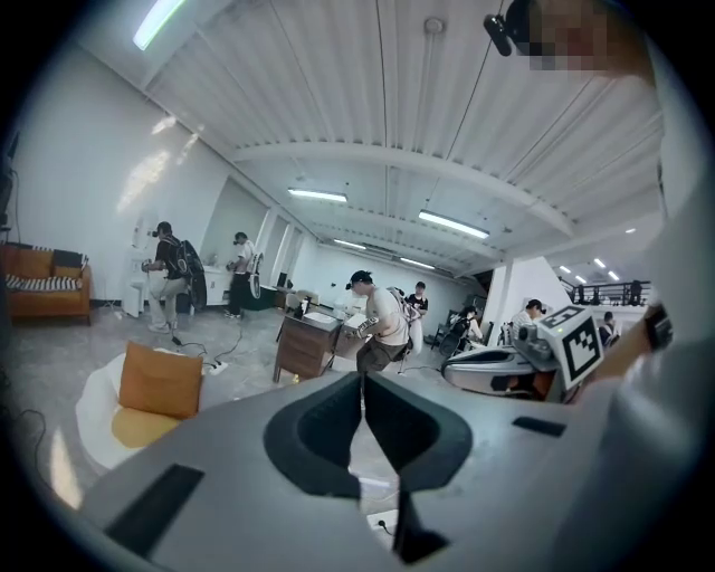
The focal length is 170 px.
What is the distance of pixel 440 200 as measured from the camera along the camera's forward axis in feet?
8.242

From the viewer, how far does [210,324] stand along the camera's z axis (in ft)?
7.207

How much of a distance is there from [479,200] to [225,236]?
16.069 feet

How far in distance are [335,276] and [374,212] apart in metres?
2.226

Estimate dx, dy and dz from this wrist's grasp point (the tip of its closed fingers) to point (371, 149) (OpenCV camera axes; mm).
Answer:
(140, -1831, 1700)

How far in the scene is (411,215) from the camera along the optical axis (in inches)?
132.60

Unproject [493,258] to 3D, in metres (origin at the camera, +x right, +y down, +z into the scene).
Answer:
(3.117, -0.668, 3.320)

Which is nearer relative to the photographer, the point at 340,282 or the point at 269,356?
the point at 269,356

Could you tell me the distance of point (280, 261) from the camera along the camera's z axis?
4959mm

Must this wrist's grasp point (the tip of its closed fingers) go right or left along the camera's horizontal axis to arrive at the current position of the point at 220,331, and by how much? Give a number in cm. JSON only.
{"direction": "left", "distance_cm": 218.0}

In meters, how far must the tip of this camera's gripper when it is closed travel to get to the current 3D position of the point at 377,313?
1.632

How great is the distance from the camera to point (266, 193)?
3600 millimetres

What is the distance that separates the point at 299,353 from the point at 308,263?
401.3 cm

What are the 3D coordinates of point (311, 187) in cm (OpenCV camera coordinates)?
(-103.8, -213.4, 321.0)

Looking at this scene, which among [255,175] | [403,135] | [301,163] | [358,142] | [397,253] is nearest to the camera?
[403,135]

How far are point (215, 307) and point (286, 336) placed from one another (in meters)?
2.662

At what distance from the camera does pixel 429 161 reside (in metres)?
1.704

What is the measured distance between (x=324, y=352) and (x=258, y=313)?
2930 mm

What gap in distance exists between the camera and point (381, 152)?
1.794 meters

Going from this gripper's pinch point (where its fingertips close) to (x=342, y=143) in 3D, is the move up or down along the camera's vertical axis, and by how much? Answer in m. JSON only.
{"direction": "up", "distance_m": 1.996}

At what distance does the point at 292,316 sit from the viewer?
1601 mm

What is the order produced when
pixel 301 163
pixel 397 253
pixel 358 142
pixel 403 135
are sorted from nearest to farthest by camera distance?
pixel 403 135 < pixel 358 142 < pixel 301 163 < pixel 397 253

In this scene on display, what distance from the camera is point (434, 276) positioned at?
4779 millimetres

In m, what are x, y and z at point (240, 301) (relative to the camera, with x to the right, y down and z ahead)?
(-2.369, 0.279, 2.945)

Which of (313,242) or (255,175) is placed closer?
(255,175)

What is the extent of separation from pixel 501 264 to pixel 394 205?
9.392 feet

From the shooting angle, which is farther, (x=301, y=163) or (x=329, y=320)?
(x=301, y=163)
